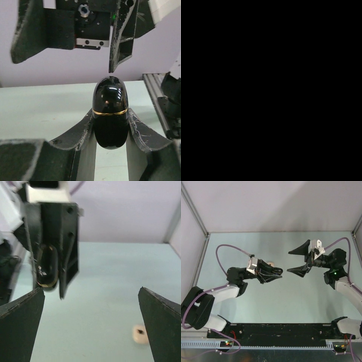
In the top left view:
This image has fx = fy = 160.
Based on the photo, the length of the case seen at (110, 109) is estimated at 4.8 centimetres.
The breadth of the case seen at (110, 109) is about 2.2 centimetres.
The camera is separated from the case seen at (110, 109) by 9.7 centimetres.
